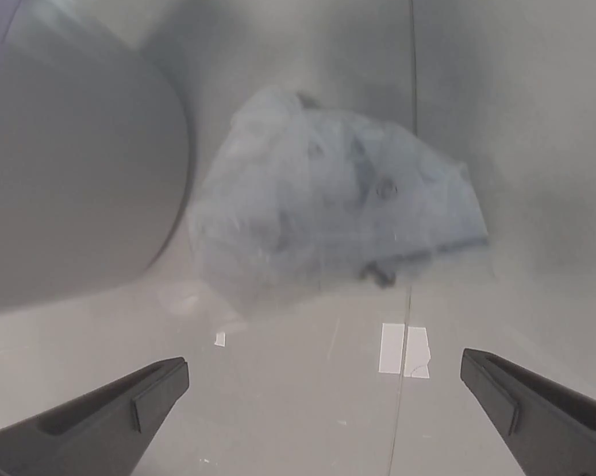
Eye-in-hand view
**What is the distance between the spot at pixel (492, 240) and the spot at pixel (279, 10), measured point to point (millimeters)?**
~203 millimeters

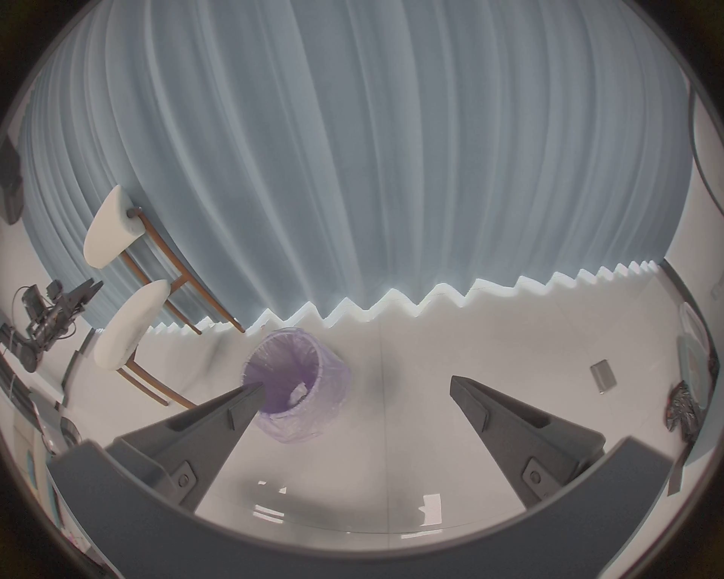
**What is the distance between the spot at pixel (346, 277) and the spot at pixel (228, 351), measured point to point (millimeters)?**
~669 millimeters

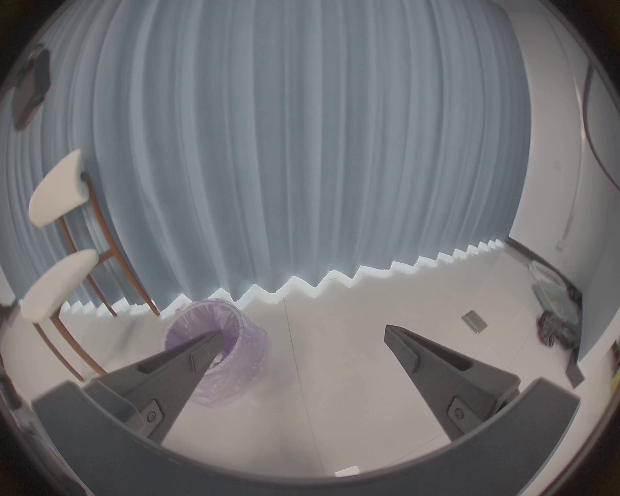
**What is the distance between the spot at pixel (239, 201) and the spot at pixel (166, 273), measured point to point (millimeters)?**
~500 millimeters

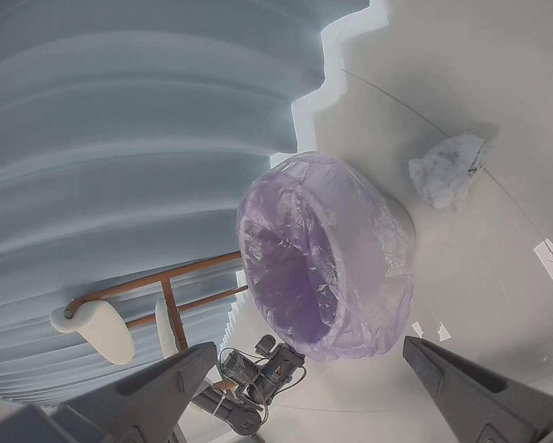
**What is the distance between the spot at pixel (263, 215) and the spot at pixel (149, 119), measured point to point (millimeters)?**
~297 millimeters

